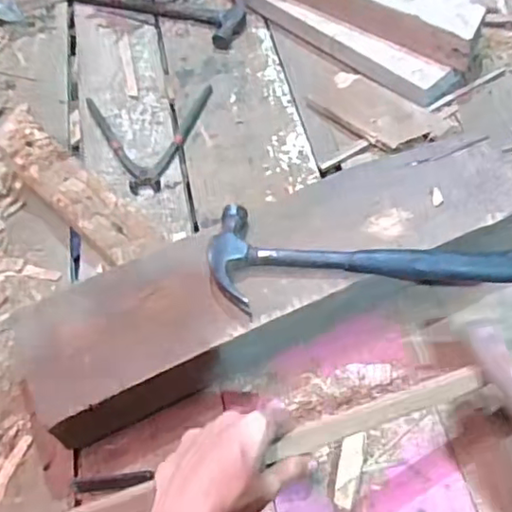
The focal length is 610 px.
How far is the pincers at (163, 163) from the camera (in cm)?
88.1
